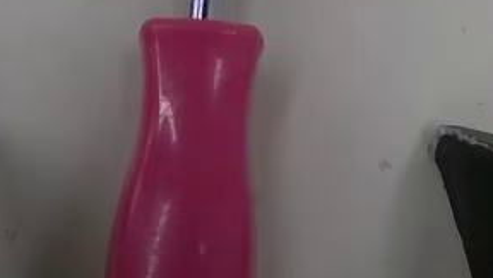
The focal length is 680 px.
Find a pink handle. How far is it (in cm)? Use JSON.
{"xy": [185, 263], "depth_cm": 8.5}
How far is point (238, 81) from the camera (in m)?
0.093
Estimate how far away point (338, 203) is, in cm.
10.2
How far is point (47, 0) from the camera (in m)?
0.110
